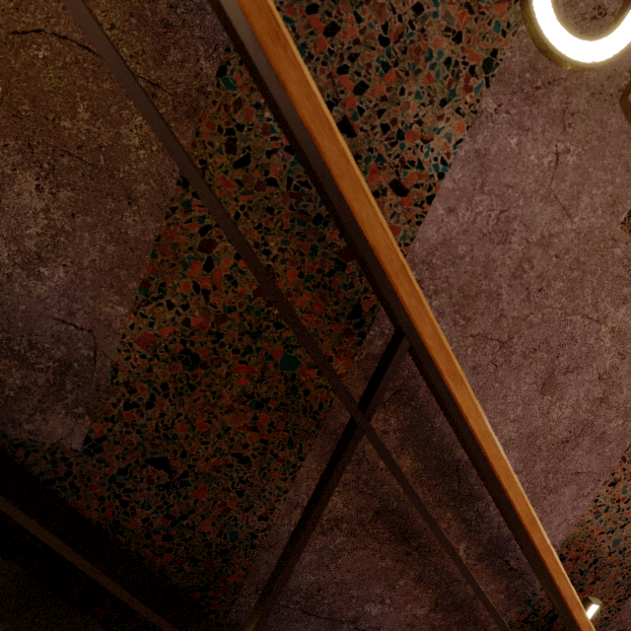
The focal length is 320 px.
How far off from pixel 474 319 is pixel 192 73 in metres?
0.81

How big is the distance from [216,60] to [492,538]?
1.47 m

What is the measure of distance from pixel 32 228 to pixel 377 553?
46.6 inches

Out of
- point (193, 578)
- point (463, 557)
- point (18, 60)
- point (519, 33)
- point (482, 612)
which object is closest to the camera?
point (18, 60)

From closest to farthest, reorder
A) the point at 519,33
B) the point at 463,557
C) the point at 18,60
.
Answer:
the point at 18,60, the point at 519,33, the point at 463,557

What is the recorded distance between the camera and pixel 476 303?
79 cm

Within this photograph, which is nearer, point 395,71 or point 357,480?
point 395,71

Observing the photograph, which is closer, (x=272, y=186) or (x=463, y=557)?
(x=272, y=186)

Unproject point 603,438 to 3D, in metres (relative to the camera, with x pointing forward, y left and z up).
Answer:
(0.99, -0.91, -0.39)

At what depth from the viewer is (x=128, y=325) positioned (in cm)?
66

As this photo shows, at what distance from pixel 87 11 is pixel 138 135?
0.20 m

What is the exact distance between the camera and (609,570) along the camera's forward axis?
1170 millimetres

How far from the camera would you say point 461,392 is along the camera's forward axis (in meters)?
0.61

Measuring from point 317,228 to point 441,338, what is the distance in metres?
0.34

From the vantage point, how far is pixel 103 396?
2.25 feet

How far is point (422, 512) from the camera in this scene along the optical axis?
2.27 feet

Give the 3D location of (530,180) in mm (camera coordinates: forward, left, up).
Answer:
(739, -505, 315)

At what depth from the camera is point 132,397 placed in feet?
2.29

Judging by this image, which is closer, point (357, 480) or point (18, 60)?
point (18, 60)

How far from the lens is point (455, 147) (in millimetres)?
689

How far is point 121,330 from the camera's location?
66 cm

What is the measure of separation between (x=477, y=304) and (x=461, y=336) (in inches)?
3.6

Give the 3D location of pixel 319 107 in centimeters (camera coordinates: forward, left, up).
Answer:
(44, -1, 29)
